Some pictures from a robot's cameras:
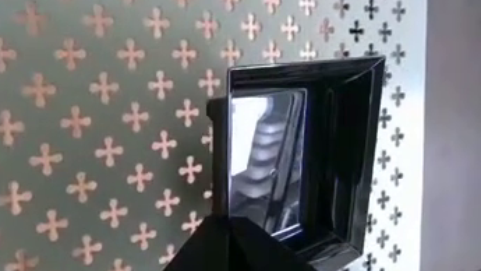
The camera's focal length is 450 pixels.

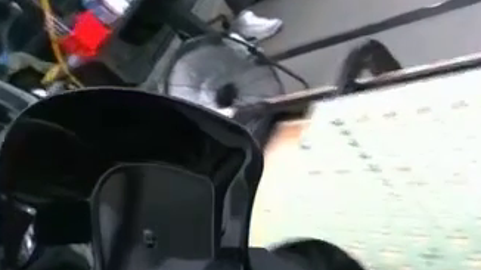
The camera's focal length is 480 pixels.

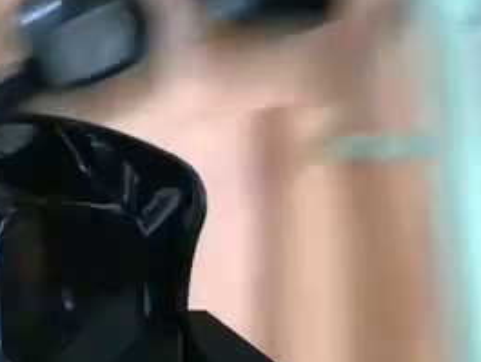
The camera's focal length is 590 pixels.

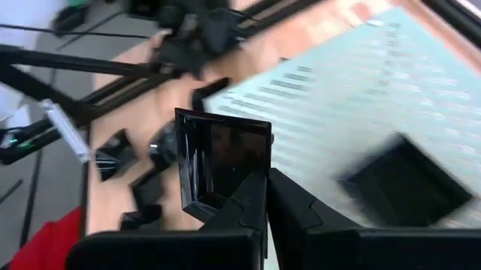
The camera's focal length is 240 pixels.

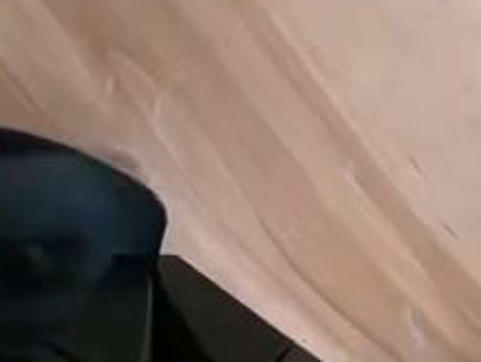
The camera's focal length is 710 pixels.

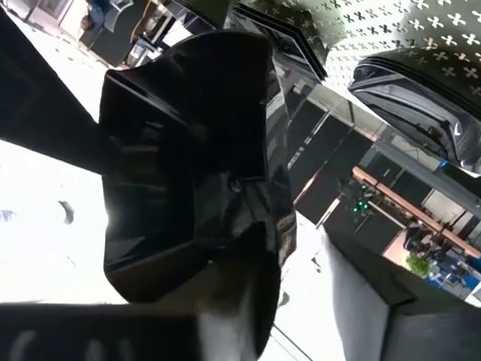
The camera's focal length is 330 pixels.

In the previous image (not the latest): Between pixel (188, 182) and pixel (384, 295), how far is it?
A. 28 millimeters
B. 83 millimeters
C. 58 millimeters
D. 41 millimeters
C. 58 millimeters
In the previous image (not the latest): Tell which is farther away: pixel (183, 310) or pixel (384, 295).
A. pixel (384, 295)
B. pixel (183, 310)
A. pixel (384, 295)
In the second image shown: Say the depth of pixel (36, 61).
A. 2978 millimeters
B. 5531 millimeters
A. 2978 millimeters
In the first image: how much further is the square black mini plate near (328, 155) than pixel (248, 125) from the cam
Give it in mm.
20 millimeters
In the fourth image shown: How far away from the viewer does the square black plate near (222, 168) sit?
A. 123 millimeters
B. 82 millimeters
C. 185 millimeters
A. 123 millimeters
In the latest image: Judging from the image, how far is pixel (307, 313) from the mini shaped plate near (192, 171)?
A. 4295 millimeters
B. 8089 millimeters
A. 4295 millimeters
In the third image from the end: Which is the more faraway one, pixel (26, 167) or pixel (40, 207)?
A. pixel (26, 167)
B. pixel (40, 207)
A. pixel (26, 167)
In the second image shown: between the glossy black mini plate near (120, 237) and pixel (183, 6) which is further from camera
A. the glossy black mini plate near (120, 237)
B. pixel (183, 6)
B. pixel (183, 6)
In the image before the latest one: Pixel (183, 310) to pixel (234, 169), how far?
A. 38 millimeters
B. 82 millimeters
B. 82 millimeters
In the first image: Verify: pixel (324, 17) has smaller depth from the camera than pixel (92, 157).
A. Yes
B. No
B. No
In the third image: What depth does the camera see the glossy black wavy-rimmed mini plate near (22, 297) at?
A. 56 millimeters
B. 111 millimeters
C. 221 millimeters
B. 111 millimeters
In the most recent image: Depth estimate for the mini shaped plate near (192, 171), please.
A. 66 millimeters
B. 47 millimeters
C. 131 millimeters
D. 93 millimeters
C. 131 millimeters
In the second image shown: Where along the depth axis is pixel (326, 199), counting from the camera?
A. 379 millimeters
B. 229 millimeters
B. 229 millimeters
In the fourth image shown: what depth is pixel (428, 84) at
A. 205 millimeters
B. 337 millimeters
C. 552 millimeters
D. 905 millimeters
A. 205 millimeters
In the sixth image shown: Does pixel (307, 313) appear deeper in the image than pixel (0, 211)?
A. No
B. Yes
B. Yes
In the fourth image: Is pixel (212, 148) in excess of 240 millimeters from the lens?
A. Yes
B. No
B. No
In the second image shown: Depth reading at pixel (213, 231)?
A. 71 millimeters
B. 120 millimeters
B. 120 millimeters
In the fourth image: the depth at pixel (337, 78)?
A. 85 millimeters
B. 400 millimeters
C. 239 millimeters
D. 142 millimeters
C. 239 millimeters
